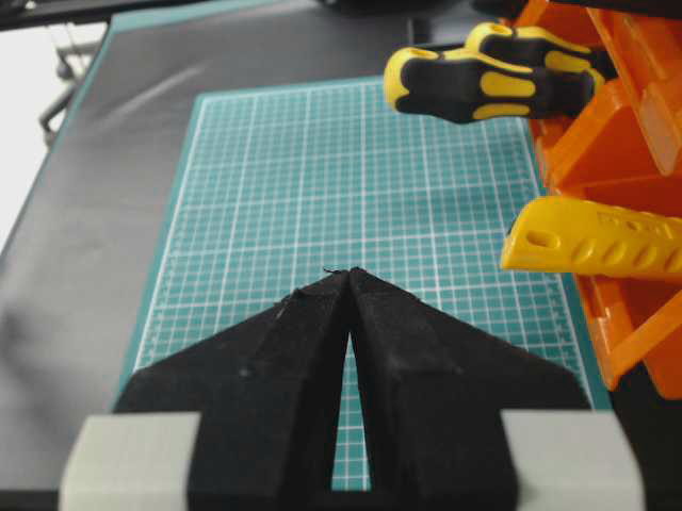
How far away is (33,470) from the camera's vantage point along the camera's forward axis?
1.350ft

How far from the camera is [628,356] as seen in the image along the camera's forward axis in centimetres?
21.5

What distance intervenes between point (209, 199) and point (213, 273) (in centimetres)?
7.8

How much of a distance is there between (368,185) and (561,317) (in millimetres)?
177

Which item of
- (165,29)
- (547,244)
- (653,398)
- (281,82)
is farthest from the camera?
(165,29)

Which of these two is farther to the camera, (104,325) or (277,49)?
(277,49)

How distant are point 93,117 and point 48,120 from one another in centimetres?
145.8

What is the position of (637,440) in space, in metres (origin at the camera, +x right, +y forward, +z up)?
(0.159, 0.366, -0.093)

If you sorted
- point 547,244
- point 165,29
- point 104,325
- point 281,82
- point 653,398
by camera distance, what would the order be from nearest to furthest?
point 547,244
point 653,398
point 104,325
point 281,82
point 165,29

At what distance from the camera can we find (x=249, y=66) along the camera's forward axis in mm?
654

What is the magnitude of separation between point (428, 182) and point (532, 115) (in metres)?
0.214

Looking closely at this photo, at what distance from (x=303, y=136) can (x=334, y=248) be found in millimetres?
132

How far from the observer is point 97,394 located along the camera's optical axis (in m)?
0.440

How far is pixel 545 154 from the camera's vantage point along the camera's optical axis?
0.298 meters

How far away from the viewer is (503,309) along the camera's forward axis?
1.418 feet

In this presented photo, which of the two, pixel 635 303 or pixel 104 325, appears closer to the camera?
pixel 635 303

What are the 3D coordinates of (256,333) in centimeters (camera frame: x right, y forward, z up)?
(-1.2, 10.0, -1.0)

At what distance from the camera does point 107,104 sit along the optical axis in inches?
25.37

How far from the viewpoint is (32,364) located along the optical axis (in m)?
0.462

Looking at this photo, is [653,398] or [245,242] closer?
[653,398]

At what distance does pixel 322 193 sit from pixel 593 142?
0.928 ft

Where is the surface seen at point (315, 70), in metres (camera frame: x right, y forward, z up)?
(-0.019, 0.636, 0.179)

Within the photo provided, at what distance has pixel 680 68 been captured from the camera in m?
0.166
